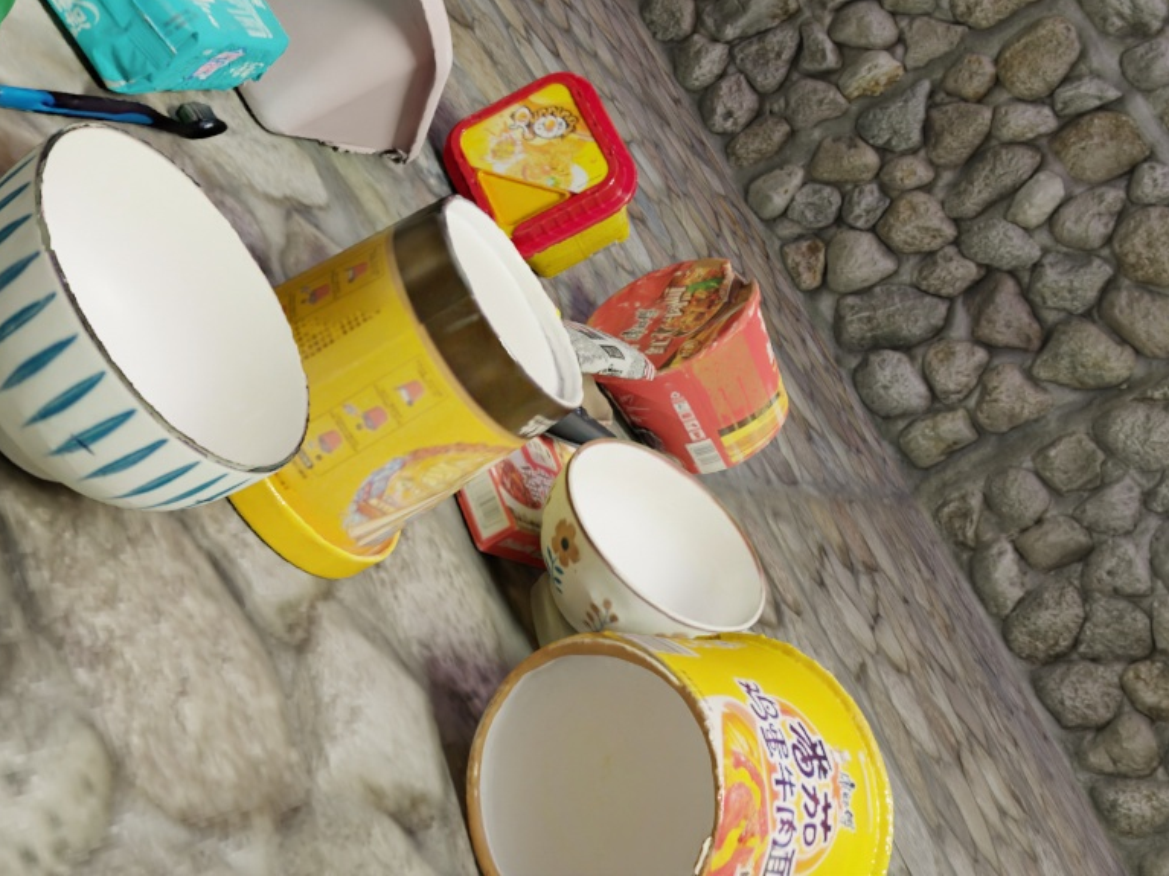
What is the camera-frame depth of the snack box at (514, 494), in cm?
73.7
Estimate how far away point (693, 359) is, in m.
0.960
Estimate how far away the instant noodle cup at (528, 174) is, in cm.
99.2
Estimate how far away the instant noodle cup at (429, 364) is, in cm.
53.2
